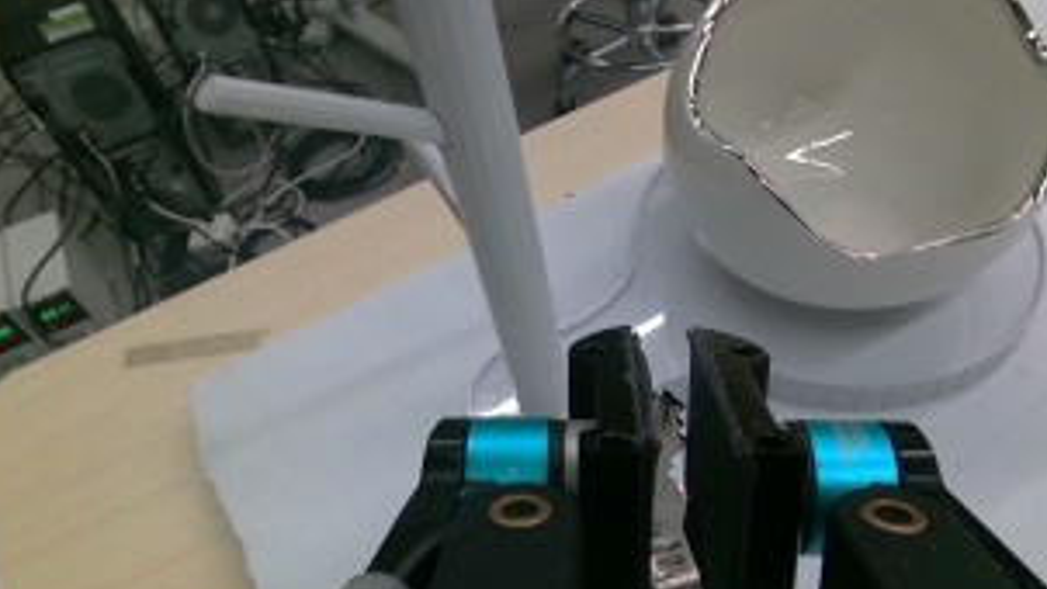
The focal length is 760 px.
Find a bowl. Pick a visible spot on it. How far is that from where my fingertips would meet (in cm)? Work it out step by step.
Where the fingertips would meet: at (654, 406), depth ~ 11.4 cm
Bowl: at (871, 95), depth ~ 30.8 cm
Ahead = object depth - fingertip depth = 30.8 - 11.4 = 19.4 cm
Right of the fingertips ~ 10.6 cm
Down from the fingertips ~ -11.5 cm
Total distance = sqrt(ahead**2 + right**2 + down**2) = sqrt(19.4**2 + 10.6**2 + (-11.5)**2) = 24.9 cm
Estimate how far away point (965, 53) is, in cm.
27.8
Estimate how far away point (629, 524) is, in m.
0.08
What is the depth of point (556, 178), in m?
0.40
